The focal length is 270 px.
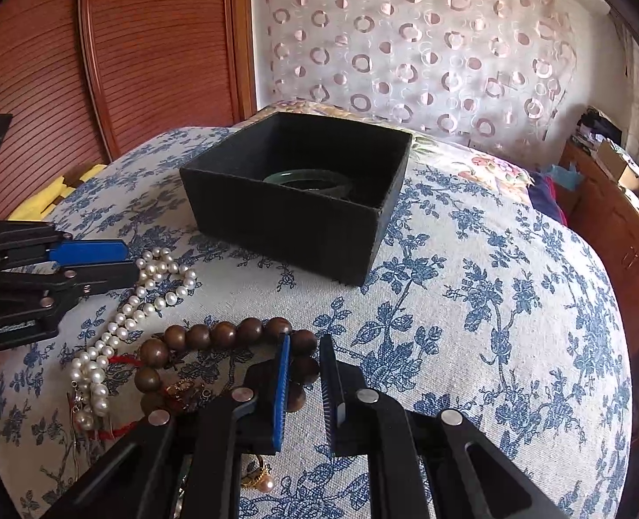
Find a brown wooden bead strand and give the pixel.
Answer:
[227,333]

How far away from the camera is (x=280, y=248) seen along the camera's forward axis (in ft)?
0.537

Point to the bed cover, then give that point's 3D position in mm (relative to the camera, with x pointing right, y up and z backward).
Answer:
[482, 287], at (114, -18, -164)

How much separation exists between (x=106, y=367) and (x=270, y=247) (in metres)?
0.128

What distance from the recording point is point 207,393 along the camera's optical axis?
0.368ft

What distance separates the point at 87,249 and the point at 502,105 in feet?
7.114

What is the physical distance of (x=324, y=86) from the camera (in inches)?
71.05

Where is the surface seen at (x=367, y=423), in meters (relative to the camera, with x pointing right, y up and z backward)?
(0.015, -0.049, -0.070)

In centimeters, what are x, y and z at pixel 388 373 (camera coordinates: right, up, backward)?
(3.5, -5.6, -12.4)

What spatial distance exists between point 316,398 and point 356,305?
0.189ft

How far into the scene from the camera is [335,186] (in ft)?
0.663

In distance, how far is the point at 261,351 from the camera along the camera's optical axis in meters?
0.131

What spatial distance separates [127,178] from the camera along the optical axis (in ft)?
0.883

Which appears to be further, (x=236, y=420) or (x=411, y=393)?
(x=411, y=393)

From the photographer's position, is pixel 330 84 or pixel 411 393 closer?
pixel 411 393

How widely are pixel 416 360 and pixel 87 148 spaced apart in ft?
3.287

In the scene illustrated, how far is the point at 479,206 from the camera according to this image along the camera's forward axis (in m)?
0.236

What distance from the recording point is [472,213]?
0.740 feet

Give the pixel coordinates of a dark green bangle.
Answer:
(310, 179)

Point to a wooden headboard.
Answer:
(151, 62)

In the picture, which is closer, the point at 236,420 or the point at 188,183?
the point at 236,420
